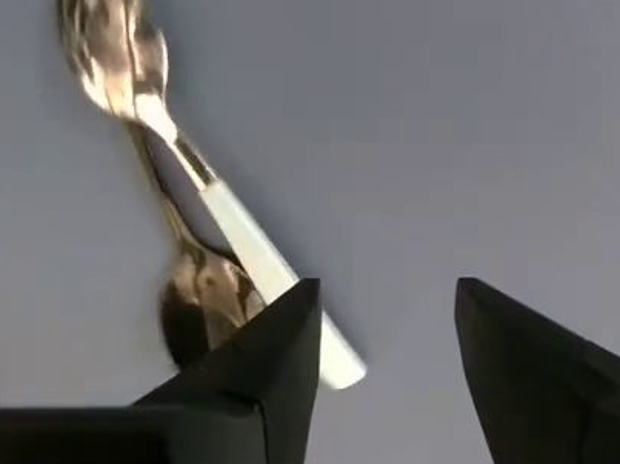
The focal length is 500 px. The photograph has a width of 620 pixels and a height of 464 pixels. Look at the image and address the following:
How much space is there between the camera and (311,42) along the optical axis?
145 mm

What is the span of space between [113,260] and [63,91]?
0.057m

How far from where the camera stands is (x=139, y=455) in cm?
3.5

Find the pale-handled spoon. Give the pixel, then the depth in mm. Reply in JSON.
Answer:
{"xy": [194, 177], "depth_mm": 164}

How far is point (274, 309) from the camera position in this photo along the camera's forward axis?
0.088m

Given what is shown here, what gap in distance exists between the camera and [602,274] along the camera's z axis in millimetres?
161

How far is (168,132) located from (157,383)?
0.097 metres

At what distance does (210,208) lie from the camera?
0.167 metres

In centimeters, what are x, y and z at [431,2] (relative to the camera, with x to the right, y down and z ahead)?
(3.5, -6.5, 13.8)

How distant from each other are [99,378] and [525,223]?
16.7 centimetres

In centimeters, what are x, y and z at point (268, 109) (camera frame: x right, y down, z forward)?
(-1.2, -3.8, 15.4)

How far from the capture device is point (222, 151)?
6.32 inches

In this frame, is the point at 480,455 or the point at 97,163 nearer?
the point at 97,163

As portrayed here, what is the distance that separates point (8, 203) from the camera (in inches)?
6.92

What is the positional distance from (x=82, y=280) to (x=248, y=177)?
0.073 meters

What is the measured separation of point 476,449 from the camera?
0.193 m

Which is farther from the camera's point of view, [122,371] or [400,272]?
[122,371]

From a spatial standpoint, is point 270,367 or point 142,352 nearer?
point 270,367
